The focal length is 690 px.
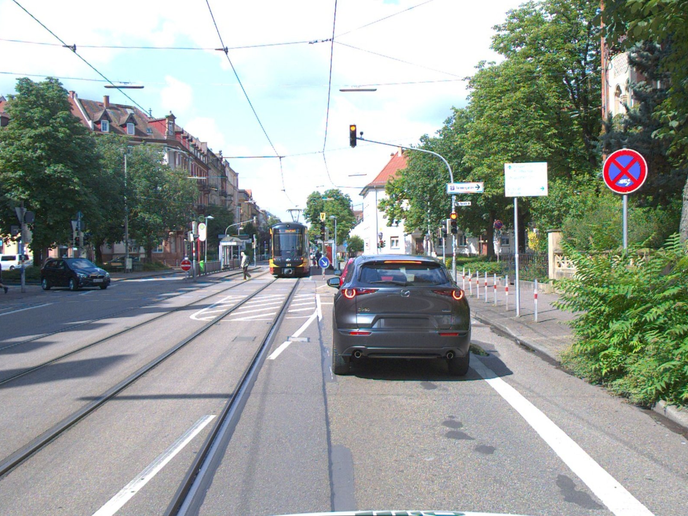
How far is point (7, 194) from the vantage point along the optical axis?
162 ft

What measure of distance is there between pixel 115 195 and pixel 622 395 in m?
52.8

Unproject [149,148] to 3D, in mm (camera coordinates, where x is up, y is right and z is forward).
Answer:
(11171, -20735, 75018)

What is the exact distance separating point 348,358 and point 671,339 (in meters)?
3.79

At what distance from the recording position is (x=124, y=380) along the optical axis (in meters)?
8.79

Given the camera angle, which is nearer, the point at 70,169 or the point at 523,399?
the point at 523,399

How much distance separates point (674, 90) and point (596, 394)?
3741 mm

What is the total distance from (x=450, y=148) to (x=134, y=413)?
40.0m

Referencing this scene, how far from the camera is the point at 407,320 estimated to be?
27.9 ft

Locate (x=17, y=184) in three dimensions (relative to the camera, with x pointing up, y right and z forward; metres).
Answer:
(4.67, -21.62, 46.97)

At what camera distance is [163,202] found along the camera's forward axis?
7093 centimetres

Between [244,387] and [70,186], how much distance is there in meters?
43.6

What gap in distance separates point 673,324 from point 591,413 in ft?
5.03

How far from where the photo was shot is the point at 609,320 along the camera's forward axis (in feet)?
28.3

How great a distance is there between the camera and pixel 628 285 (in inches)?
330

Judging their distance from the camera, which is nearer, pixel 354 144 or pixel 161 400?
pixel 161 400

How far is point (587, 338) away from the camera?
9.43 meters

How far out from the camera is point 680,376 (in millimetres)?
6930

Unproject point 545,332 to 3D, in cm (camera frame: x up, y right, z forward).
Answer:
(-143, 405, 1384)

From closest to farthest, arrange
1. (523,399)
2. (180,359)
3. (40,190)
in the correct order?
(523,399) → (180,359) → (40,190)

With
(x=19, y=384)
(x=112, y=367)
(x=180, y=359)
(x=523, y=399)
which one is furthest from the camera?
(x=180, y=359)

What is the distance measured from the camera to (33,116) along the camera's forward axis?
4768cm

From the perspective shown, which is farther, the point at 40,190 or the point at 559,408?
the point at 40,190
